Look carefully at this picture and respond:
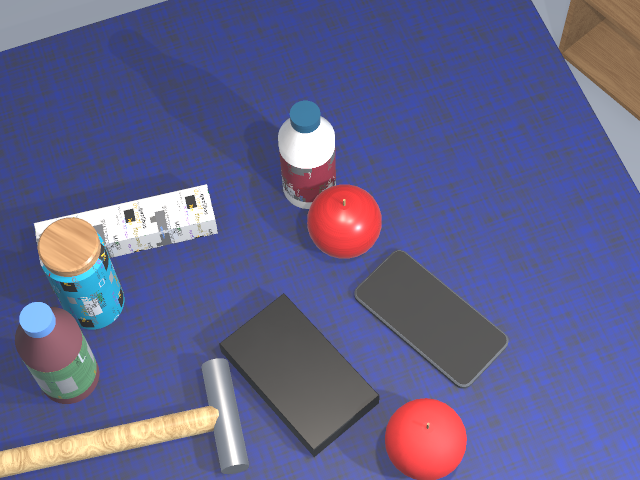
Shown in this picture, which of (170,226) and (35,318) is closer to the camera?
(35,318)

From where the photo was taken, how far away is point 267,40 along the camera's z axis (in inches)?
56.11

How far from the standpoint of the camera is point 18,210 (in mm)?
1332

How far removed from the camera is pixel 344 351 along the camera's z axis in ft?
4.102

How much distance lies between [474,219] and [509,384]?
187mm

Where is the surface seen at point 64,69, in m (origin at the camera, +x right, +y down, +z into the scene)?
(-0.291, -0.194, 1.413)

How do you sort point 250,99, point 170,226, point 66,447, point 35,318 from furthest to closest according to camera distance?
point 250,99 > point 170,226 > point 66,447 > point 35,318

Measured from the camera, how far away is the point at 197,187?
4.269 ft

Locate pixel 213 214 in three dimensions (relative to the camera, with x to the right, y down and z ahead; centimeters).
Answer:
(-11.1, -2.6, 128.7)

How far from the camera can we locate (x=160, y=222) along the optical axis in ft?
4.211

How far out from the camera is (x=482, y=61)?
1406mm

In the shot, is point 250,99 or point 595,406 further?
point 250,99

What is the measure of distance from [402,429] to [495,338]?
161 mm

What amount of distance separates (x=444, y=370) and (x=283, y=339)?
163 mm

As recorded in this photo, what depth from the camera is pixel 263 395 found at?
3.979ft

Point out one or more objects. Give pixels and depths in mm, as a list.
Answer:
- box [299, 374]: 1215 mm

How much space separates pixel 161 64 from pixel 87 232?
0.321 meters

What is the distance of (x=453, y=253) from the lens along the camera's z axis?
1297 millimetres
